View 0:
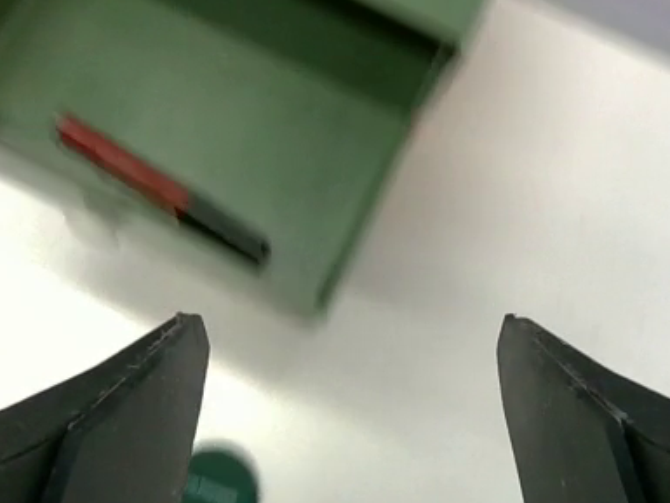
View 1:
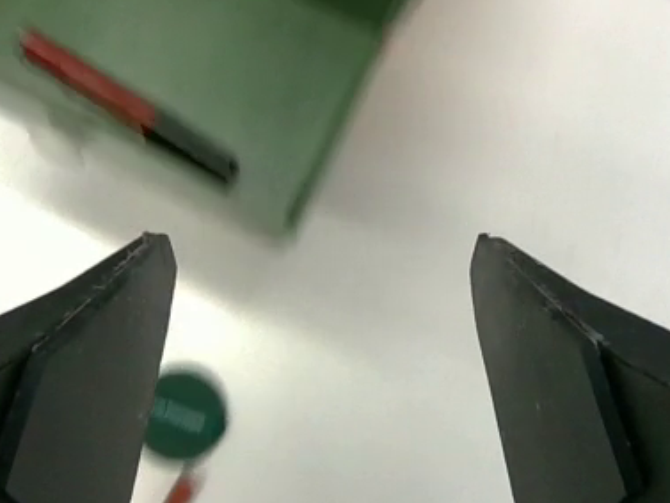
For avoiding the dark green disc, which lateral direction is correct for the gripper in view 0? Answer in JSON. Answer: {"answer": "right"}
